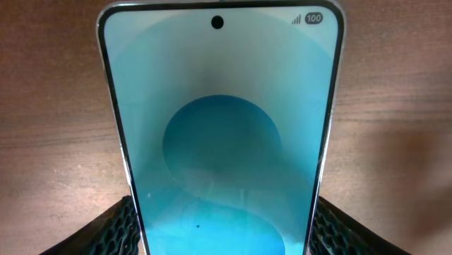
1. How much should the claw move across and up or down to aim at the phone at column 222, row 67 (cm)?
Left by 0.0 centimetres, then up by 5.8 centimetres.
